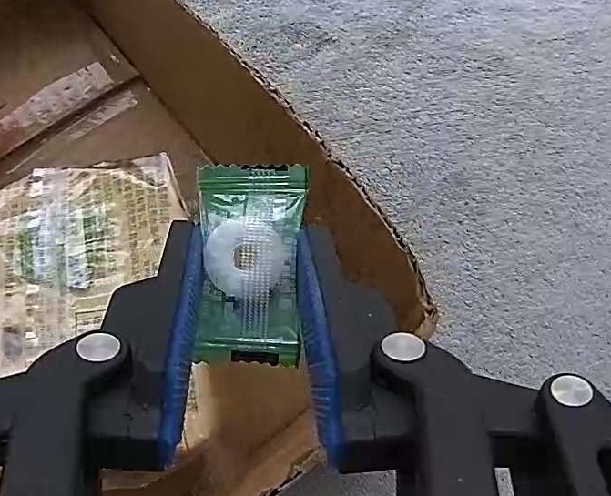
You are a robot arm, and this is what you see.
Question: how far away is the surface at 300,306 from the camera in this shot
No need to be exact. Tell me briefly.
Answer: Approximately 112 millimetres.

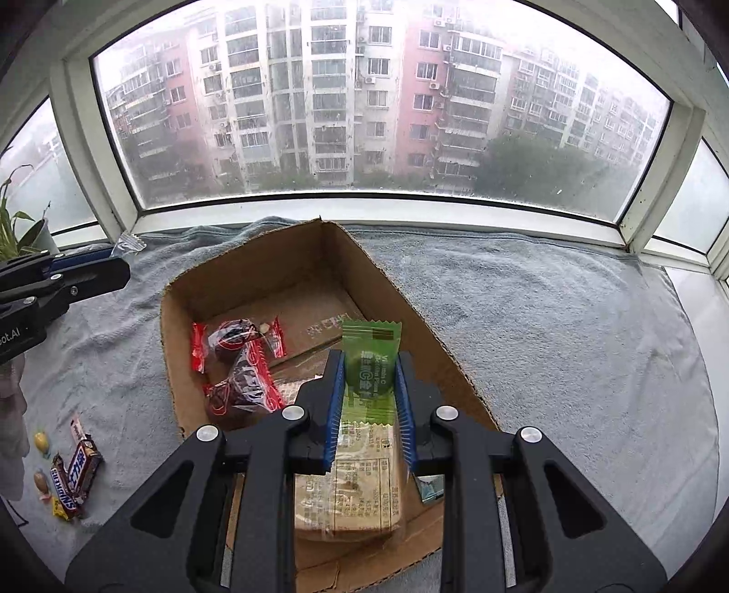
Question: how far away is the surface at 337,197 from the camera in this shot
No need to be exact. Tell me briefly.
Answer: Approximately 341 millimetres.

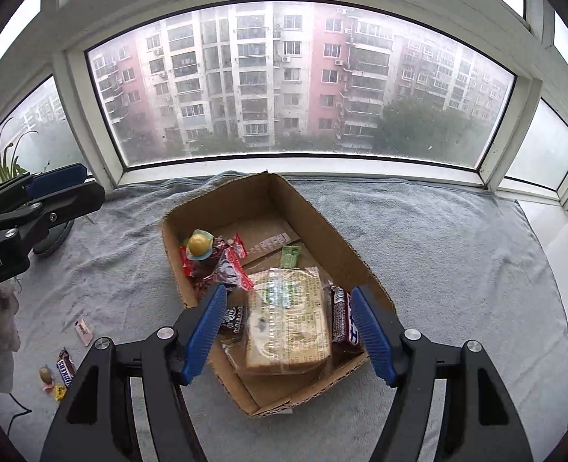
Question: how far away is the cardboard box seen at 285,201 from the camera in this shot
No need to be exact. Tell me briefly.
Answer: Approximately 314 millimetres.

